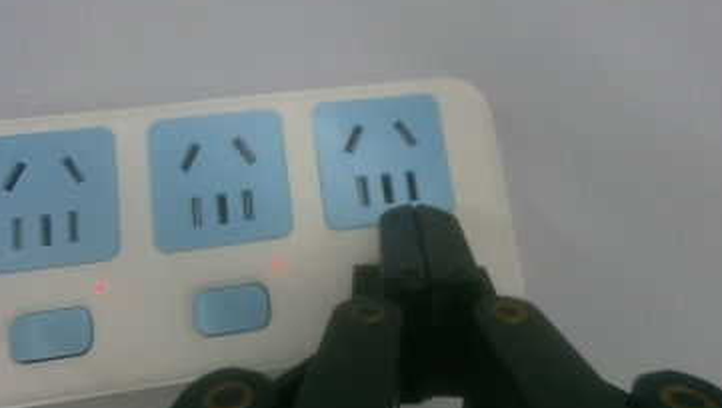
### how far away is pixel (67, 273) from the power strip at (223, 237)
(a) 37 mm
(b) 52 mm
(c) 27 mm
a

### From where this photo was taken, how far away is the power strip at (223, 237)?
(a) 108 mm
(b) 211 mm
a

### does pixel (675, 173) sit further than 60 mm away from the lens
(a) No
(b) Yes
b

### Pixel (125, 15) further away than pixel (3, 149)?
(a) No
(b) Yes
b

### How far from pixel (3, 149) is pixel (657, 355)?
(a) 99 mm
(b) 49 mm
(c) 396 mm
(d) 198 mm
d

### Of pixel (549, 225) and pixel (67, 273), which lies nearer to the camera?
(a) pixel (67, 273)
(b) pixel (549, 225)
a

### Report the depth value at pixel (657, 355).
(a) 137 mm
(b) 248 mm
a

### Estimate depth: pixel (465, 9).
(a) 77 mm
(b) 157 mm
b

